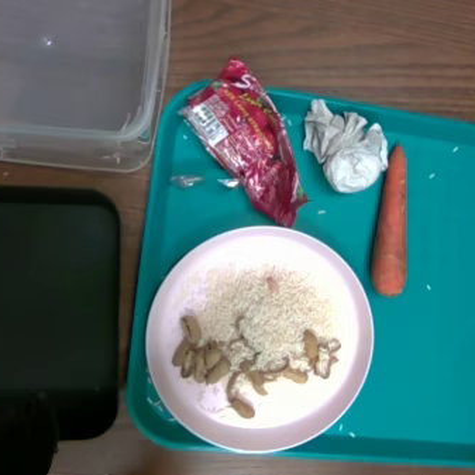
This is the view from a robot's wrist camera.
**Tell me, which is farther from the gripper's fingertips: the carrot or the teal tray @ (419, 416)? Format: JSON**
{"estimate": "teal tray"}

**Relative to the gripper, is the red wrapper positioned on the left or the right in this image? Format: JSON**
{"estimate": "left"}

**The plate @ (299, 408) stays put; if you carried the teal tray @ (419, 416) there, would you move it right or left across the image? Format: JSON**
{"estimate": "left"}

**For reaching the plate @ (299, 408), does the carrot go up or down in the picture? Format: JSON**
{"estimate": "down"}

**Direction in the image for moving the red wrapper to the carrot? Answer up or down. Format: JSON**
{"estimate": "down"}

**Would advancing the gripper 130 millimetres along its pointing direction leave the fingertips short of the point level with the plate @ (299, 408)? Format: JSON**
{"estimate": true}

